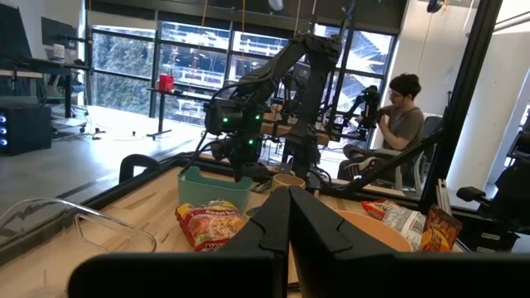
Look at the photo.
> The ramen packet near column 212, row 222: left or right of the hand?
left
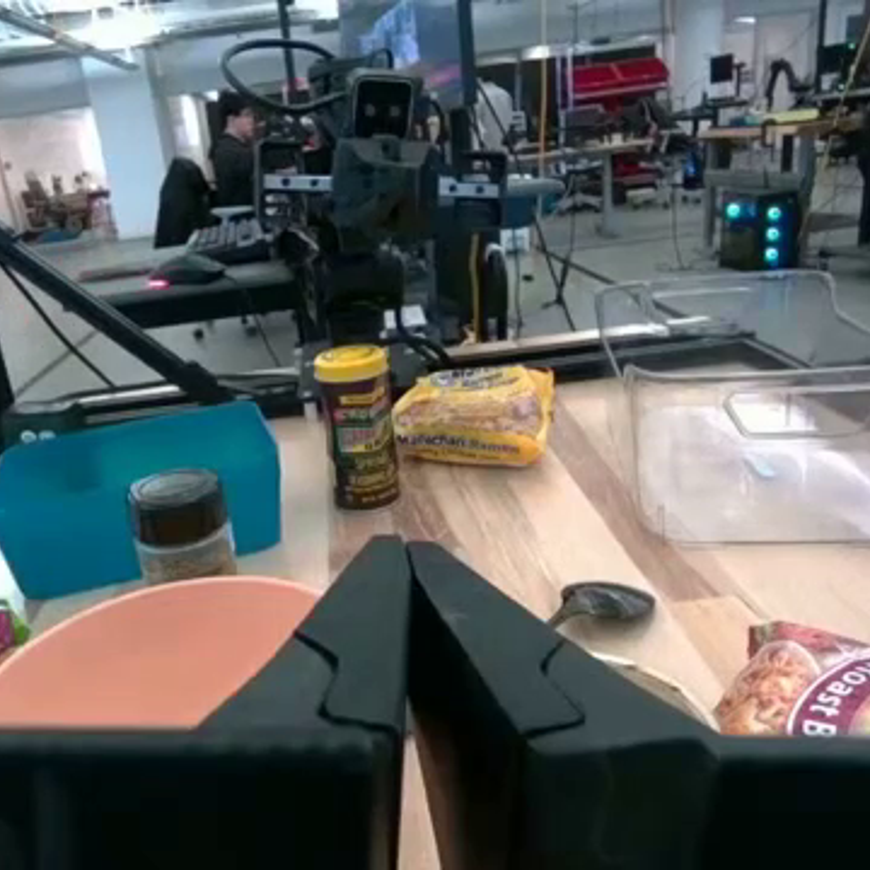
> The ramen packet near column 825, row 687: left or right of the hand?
right
